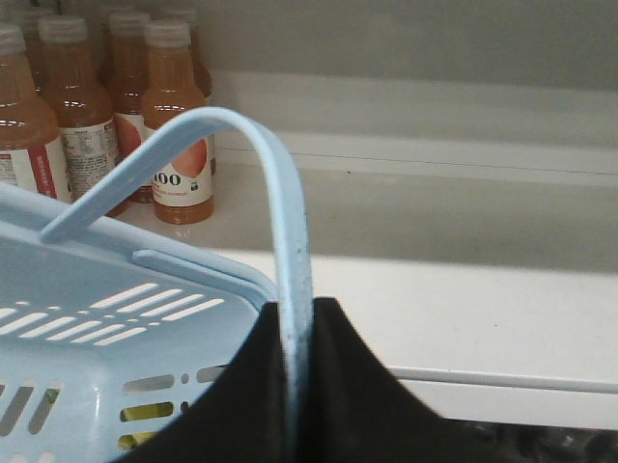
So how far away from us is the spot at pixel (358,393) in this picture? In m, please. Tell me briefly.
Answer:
Roughly 0.076 m.
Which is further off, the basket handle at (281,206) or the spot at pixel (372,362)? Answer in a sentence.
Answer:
It would be the basket handle at (281,206).
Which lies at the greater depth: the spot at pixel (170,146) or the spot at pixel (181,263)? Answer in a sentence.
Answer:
The more distant is the spot at pixel (181,263).
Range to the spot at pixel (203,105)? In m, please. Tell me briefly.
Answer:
About 0.500 m from the camera.
